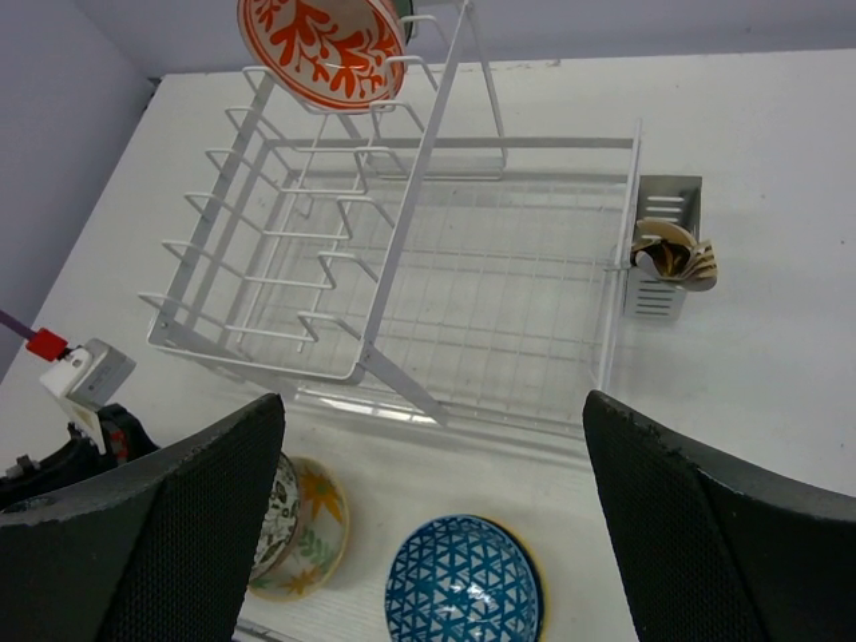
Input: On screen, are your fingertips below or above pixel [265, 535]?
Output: above
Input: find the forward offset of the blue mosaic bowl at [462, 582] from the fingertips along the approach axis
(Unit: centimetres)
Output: 3.0 centimetres
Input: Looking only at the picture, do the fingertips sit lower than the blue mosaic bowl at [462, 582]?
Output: no
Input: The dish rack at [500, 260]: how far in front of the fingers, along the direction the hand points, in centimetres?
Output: 34.0 centimetres
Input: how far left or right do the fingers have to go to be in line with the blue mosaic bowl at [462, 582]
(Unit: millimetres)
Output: 20 millimetres right
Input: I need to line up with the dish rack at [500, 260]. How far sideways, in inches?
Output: 2.7 inches right
